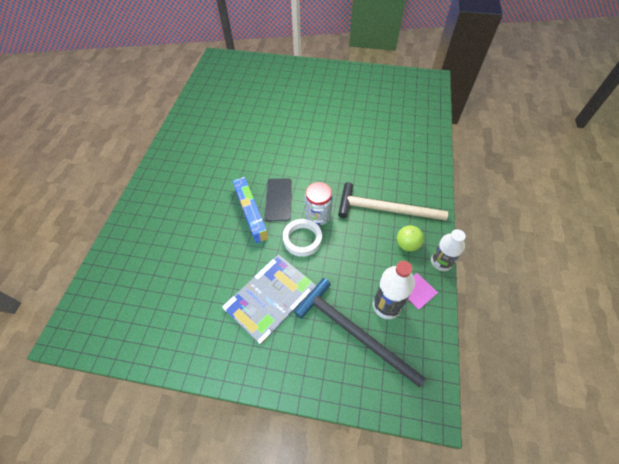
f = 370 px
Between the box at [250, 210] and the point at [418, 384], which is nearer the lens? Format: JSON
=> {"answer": "point at [418, 384]"}
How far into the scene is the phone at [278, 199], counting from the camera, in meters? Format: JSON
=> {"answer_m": 1.045}
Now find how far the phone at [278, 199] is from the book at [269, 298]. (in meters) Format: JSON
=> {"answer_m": 0.301}
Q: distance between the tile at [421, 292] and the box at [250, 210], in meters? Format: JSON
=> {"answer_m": 0.486}
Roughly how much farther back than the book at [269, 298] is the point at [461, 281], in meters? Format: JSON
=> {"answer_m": 0.980}
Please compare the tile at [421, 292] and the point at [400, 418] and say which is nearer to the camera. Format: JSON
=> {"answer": "point at [400, 418]"}
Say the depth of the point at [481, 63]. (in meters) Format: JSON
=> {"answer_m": 2.093}
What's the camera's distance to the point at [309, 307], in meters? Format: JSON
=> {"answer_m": 0.860}
